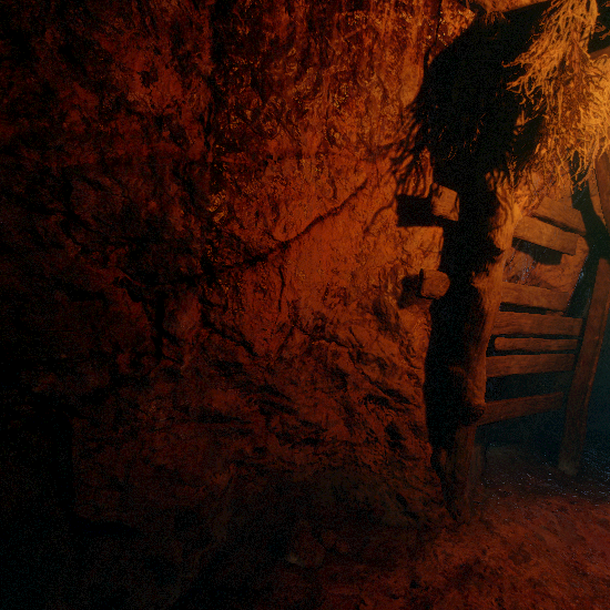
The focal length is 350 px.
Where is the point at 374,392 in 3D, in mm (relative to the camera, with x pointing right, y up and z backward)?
(660, -828, -3295)

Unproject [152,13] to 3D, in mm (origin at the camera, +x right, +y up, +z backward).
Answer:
(-857, 1638, -2123)

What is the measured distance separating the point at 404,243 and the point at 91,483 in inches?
115

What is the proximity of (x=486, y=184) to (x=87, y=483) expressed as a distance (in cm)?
361

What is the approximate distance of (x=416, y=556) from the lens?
2.79m

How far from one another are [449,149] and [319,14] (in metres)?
1.54

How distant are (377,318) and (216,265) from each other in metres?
1.52

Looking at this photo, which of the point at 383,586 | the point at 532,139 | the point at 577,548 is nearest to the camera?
the point at 383,586

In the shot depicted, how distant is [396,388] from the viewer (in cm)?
327

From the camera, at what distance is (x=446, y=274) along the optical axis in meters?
3.18

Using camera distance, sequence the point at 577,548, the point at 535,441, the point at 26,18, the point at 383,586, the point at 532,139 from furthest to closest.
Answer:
the point at 535,441
the point at 577,548
the point at 532,139
the point at 383,586
the point at 26,18

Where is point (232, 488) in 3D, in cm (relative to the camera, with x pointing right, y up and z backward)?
(-58, -147, -278)

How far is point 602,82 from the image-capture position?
2.80 metres

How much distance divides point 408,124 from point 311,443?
9.58 feet

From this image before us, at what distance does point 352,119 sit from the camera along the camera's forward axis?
2876 millimetres

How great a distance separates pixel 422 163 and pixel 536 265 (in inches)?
94.6

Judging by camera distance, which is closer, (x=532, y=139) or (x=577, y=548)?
(x=532, y=139)

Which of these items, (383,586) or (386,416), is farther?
(386,416)

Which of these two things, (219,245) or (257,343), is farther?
(257,343)

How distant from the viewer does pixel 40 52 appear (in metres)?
1.90

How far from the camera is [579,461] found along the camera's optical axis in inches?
177

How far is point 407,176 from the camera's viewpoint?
10.6 ft

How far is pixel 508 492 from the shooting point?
3930mm
